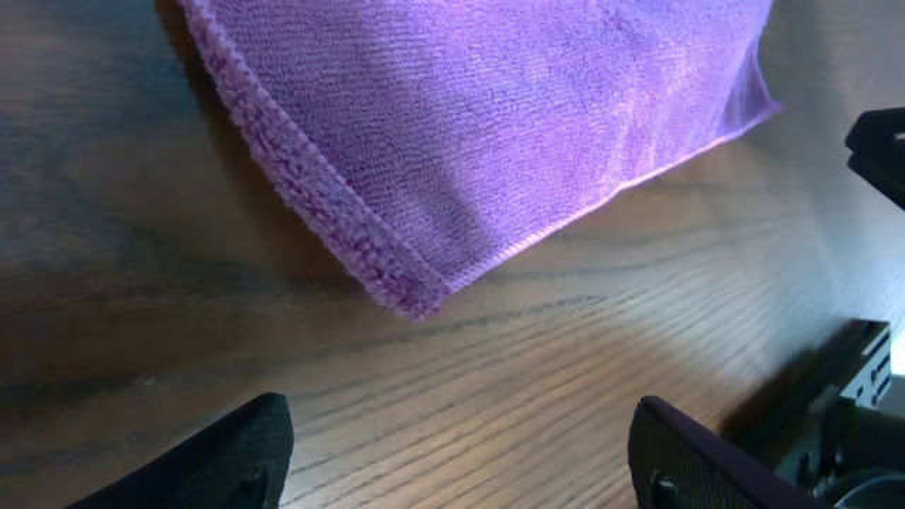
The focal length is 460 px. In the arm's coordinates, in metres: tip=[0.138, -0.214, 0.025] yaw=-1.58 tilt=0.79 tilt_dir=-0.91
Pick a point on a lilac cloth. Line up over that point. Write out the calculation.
Lilac cloth: at (450, 120)
Going straight down, the gripper lands at: (367, 378)
Offset right in the image ≈ 0.020 m
Offset up in the image ≈ 0.072 m
Image right, in the arm's axes = (cos(yaw), sin(yaw)) = (cos(-1.58), sin(-1.58)) = (-0.009, -1.000)
Image up, in the arm's axes = (-sin(yaw), cos(yaw)) = (1.000, -0.009)
Move = offset right × image right + offset up × image up = 0.020 × (-0.009, -1.000) + 0.072 × (1.000, -0.009) = (0.072, -0.021) m
Goal = tip + move = (0.138, -0.214) + (0.072, -0.021) = (0.210, -0.235) m
Length of the move = √(0.072² + (-0.021)²) = 0.075 m
Lined up already (within 0.02 m)? 0.075 ≥ 0.02, so no
